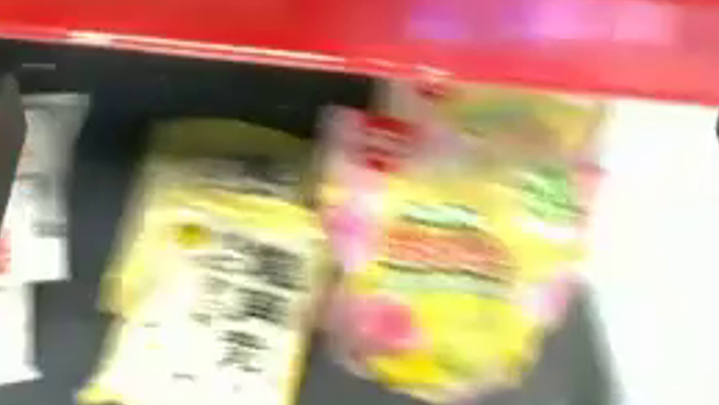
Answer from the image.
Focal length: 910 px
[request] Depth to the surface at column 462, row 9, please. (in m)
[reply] 0.30 m
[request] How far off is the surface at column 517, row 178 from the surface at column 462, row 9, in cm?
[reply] 27 cm
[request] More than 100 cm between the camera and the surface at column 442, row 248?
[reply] no
